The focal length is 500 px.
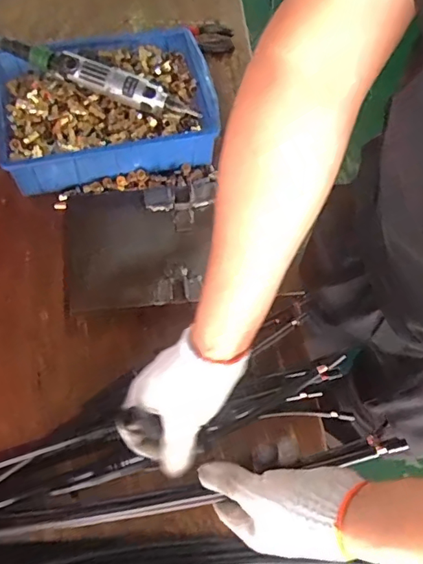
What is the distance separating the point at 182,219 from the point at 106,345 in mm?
195

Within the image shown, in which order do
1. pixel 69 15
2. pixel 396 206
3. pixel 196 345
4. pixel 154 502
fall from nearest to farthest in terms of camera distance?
pixel 396 206, pixel 196 345, pixel 154 502, pixel 69 15

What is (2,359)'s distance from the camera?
2.068 feet

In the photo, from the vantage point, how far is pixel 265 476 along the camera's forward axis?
42.6 centimetres

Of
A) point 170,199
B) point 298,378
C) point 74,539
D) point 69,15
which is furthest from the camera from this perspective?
point 69,15

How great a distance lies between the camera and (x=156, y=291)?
2.101ft

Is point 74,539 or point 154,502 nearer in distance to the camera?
point 154,502

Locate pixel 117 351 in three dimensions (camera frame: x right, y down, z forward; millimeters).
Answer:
(-118, 87, 631)

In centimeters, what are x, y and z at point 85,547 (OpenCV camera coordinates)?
(-13.0, 27.3, 52.1)

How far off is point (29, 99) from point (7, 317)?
298 millimetres

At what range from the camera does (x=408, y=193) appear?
1.169 feet

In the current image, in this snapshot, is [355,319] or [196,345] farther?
[355,319]

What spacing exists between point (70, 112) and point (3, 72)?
4.68 inches

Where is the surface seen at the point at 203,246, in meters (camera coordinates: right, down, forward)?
(-0.011, -0.048, 0.674)

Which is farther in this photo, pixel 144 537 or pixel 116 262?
pixel 116 262

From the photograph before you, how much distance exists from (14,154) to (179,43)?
0.29 meters

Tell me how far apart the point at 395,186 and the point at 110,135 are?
1.410 feet

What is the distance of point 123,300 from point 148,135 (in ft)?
0.74

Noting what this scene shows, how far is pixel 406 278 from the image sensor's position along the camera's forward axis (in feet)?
1.39

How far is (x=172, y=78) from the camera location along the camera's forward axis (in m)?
0.71

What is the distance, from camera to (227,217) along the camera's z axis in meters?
0.42

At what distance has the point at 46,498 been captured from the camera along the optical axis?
1.741 feet

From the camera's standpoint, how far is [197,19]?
0.88m
